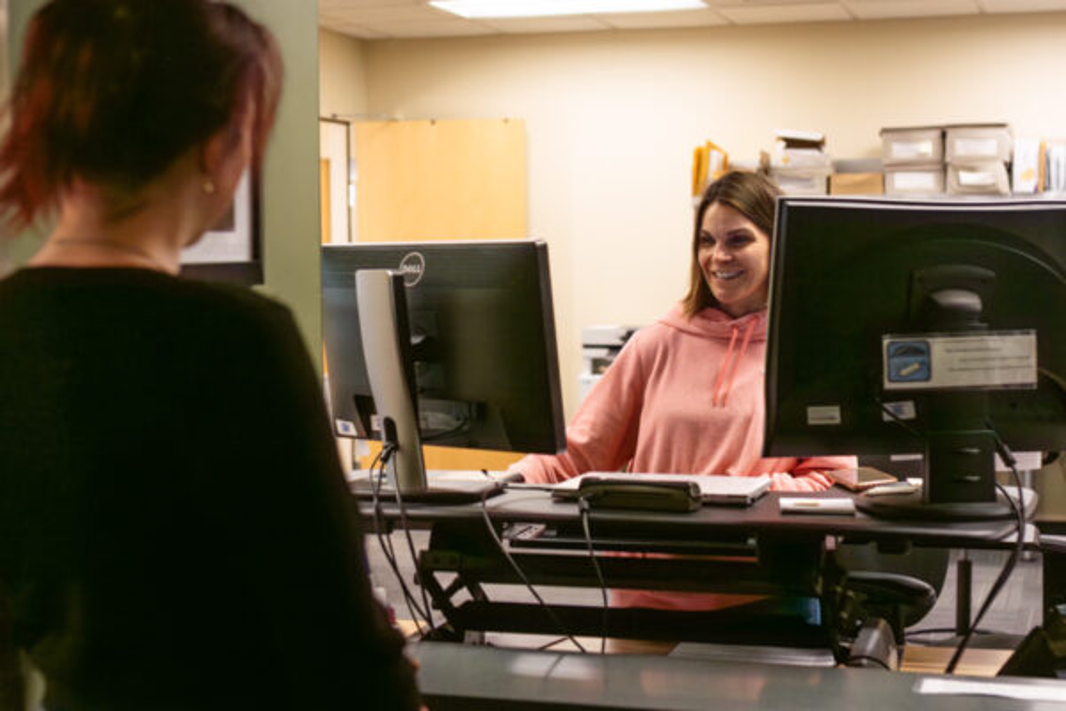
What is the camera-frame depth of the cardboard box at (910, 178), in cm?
595.7
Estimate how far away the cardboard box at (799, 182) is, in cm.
609.8
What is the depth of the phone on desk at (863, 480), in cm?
216.8
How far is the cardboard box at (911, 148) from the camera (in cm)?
596.9
